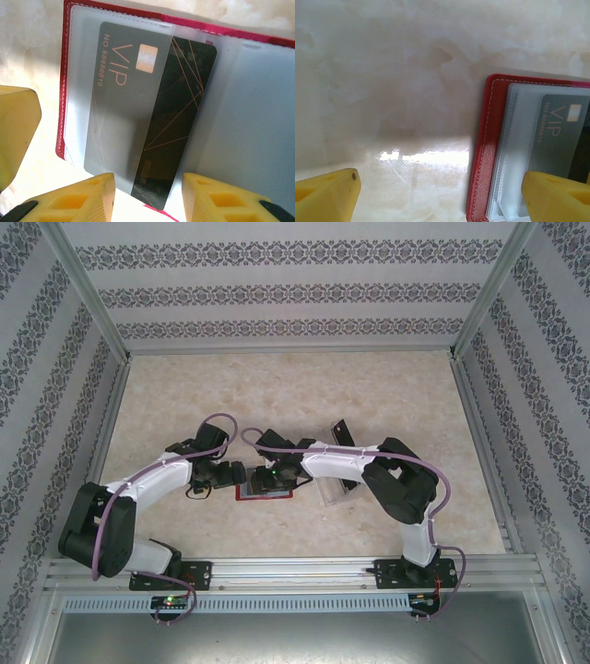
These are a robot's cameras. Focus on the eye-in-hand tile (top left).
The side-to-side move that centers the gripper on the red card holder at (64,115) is 2 inches to the left.
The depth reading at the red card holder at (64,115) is 5 inches.
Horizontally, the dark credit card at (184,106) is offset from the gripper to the right.
